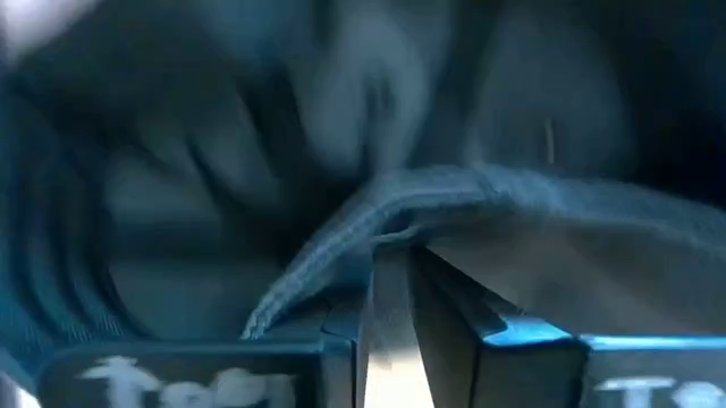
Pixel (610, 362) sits 0.035m from the camera.
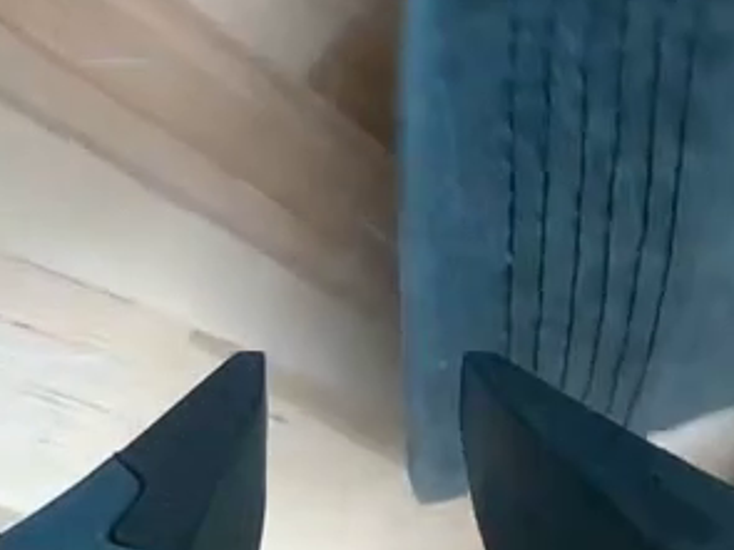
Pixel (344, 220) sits 0.139m from the camera.
